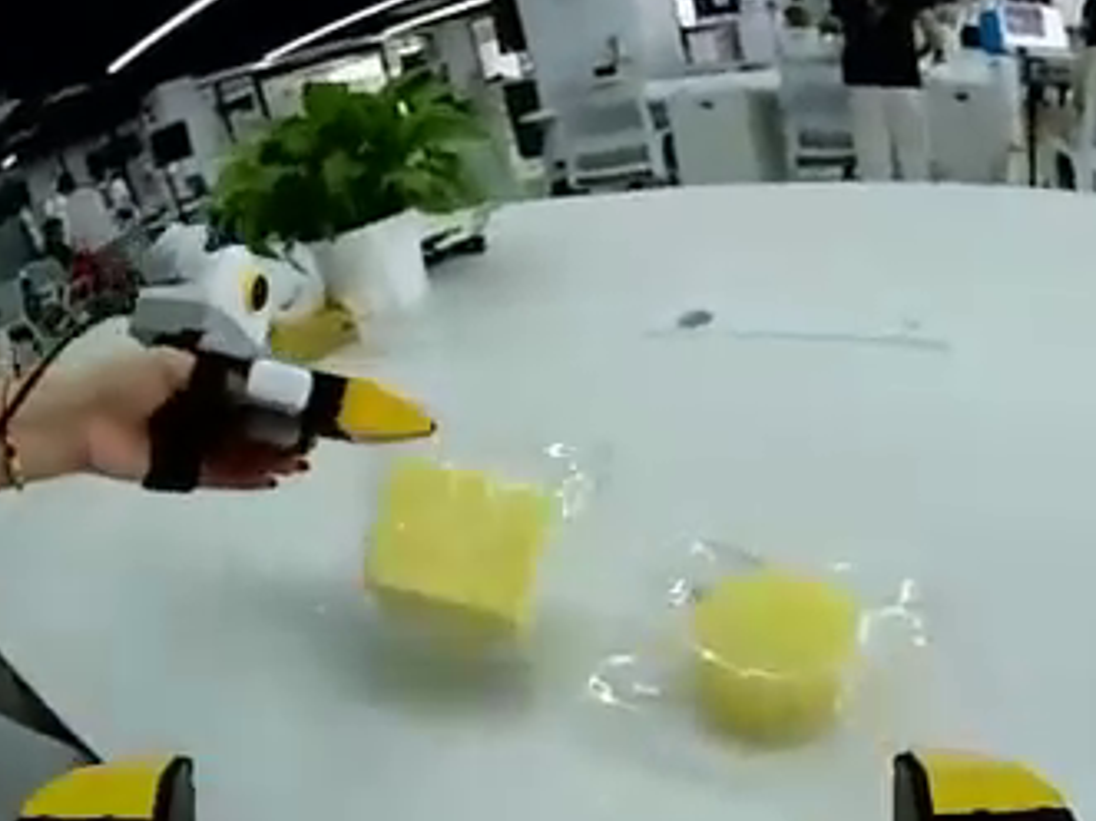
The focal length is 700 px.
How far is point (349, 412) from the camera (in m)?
0.352
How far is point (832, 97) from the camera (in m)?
2.742
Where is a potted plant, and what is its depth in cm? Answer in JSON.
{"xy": [346, 167], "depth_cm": 74.2}
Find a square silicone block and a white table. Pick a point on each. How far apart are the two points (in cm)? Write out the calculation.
Square silicone block: pixel (461, 547), depth ≈ 36.7 cm
White table: pixel (1067, 471), depth ≈ 36.2 cm
Offset across the image ≈ 38.8 cm
Depth offset = 36.7 - 36.2 = 0.5 cm
Total distance = sqrt(offset across the image^2 + depth offset^2) = sqrt(38.8^2 + 0.5^2) = 38.8 cm
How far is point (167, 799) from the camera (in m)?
0.084
